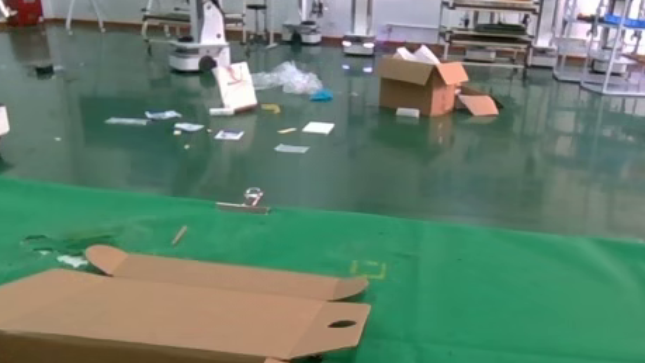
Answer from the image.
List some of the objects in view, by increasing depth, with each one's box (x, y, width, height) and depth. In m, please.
1. small brown cardboard piece: [86, 245, 282, 56], 0.593 m
2. small brown cardboard piece: [377, 58, 91, 59], 3.952 m
3. clear plastic bag: [252, 62, 71, 32], 4.644 m

